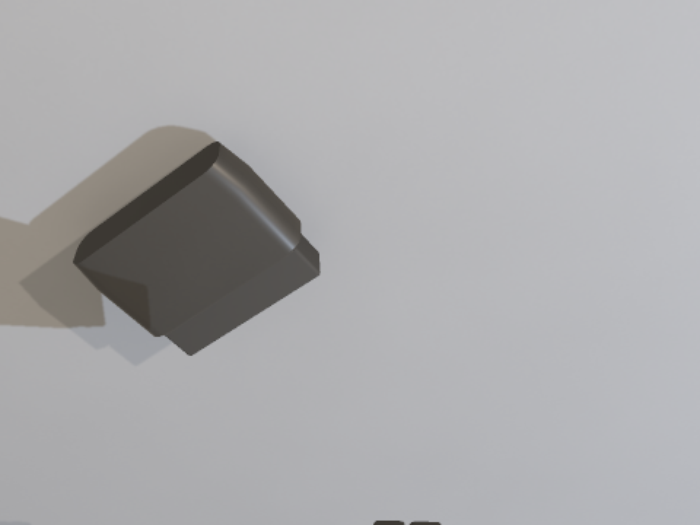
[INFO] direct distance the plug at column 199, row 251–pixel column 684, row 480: 131mm
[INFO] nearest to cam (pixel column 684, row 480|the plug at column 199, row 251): The plug at column 199, row 251
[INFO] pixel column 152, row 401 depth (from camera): 159mm
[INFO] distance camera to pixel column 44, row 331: 147mm
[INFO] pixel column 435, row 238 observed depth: 141mm
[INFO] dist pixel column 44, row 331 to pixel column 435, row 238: 74mm
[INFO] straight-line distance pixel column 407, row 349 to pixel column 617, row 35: 69mm
